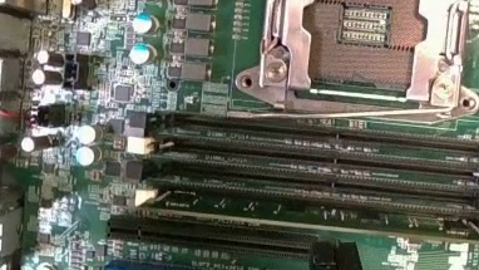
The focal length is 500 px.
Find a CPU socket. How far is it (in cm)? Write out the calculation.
Position in the image: (364, 33)
Edges: (265, 25), (467, 25)
Span in the image = 467 - 265 = 202 px
Real span: about 8.3 cm
Distance = focal length * real span / span in the image = 500 * 8.3 / 202 = 20.5 cm
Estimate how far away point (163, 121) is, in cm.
20.0
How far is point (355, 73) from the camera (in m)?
0.205
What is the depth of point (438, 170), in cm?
20.4
